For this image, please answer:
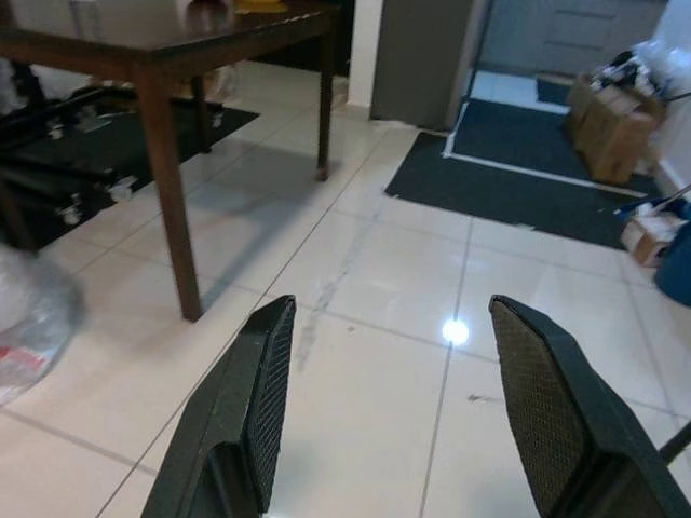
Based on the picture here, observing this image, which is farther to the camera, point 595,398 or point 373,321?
point 373,321

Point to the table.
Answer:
(163, 44)

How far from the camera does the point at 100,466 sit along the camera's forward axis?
85.8 centimetres

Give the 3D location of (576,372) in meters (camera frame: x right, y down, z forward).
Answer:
(0.040, 0.020, 0.077)

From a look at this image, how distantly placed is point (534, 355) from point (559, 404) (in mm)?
12

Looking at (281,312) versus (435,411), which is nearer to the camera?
(281,312)

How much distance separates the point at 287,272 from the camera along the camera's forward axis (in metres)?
1.38

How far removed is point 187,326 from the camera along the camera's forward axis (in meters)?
1.16

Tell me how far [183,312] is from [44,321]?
0.31 m

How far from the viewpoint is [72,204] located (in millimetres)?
1436

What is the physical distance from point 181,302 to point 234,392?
3.744 feet

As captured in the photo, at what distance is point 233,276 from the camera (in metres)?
1.34

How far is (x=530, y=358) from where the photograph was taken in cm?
8.8

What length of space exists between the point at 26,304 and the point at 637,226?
6.200ft

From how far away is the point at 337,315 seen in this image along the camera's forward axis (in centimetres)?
123.9

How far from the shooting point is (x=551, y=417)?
0.08 m

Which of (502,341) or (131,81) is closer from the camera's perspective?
(502,341)

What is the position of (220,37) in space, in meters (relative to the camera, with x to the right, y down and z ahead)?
(-0.270, -0.473, 0.944)
